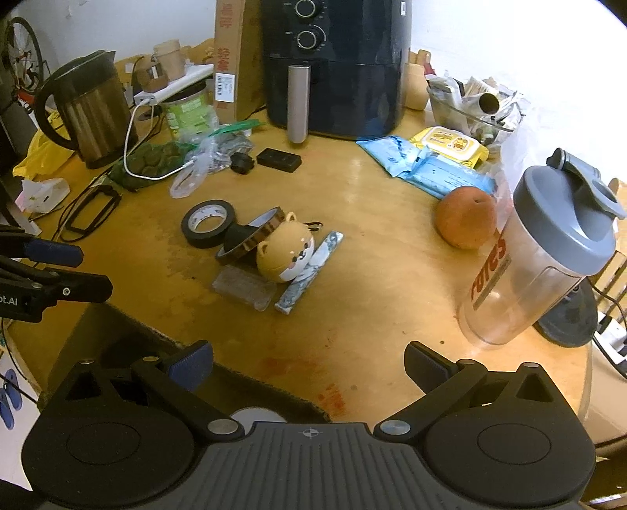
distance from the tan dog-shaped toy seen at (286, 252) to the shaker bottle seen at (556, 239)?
It comes to 23.2 centimeters.

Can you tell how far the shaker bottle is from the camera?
13.2 centimeters.

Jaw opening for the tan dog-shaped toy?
About 6.8 centimeters, judging by the image.

